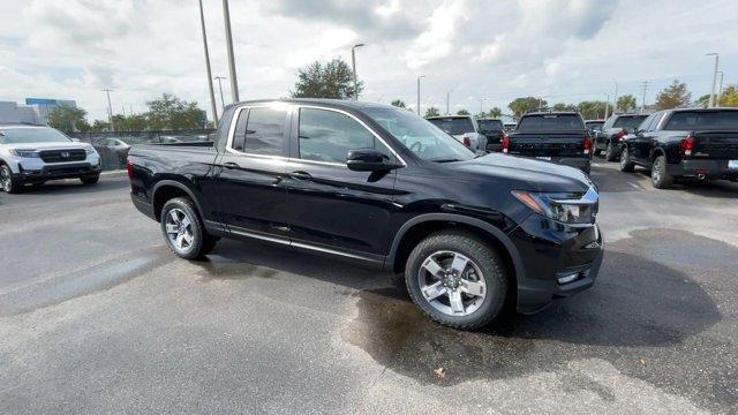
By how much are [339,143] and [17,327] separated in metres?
3.12

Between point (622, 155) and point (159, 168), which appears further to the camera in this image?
point (622, 155)

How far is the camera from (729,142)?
7812mm

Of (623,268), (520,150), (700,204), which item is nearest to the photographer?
(623,268)

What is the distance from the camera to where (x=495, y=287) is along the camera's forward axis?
3152 millimetres

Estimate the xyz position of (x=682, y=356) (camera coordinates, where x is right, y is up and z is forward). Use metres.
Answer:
(2.18, -1.04, 2.93)

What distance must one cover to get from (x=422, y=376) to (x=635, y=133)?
444 inches

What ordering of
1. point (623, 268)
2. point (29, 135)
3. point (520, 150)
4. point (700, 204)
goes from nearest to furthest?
1. point (623, 268)
2. point (700, 204)
3. point (520, 150)
4. point (29, 135)

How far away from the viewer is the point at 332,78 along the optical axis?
38.0 meters

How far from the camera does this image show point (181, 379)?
2781 millimetres

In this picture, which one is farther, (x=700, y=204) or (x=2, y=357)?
(x=700, y=204)

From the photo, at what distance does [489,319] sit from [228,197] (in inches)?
113

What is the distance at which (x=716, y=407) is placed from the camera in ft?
7.95

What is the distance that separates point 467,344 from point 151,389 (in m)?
2.19

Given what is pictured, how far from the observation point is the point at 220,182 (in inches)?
176

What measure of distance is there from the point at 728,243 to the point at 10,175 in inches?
560

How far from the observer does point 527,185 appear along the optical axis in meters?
3.09

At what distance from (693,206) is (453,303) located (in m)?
6.68

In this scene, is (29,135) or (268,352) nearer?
(268,352)

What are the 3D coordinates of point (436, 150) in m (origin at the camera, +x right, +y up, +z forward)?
(0.63, 0.53, 3.91)

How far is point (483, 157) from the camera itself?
418 centimetres

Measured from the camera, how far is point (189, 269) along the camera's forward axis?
485 cm

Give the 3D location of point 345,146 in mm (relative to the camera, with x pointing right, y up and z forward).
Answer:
(-213, 545, 3785)
